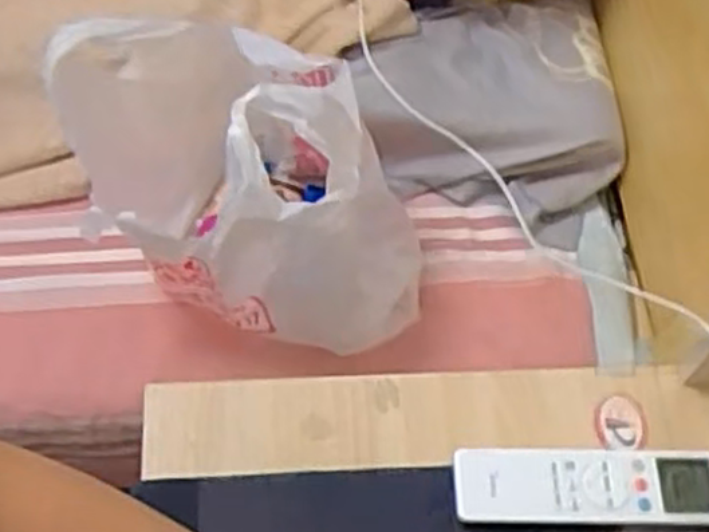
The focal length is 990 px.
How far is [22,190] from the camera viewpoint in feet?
3.540

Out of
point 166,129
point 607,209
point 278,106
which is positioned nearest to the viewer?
point 278,106

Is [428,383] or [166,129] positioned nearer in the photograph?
[428,383]

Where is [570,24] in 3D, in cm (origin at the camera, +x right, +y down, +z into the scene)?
(25.1, -28.1, 116.4)

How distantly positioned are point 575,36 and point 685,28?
145 mm

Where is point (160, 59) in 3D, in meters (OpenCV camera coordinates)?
(-0.193, -0.205, 0.978)

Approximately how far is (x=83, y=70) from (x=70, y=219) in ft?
0.571

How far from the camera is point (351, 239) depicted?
0.900 metres

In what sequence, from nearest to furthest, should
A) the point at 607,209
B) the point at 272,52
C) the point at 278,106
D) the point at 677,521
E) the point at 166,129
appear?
the point at 677,521, the point at 278,106, the point at 272,52, the point at 166,129, the point at 607,209

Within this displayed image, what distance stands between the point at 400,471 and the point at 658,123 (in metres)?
0.573

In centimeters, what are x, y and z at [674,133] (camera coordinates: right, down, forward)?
(33.4, -13.9, 105.0)

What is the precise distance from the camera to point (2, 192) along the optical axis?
42.35 inches

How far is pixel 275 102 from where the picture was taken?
0.789m

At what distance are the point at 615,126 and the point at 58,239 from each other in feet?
2.066

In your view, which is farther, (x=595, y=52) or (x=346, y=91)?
(x=595, y=52)

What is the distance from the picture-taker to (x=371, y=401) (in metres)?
0.699

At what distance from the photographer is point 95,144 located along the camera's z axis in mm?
1025

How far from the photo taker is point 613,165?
110.8 cm

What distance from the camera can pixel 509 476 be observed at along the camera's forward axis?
0.652m

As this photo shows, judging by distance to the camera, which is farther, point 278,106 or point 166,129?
point 166,129

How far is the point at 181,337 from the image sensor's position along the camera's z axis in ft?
3.402

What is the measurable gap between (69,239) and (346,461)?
511 mm

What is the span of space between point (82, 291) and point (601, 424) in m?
0.586
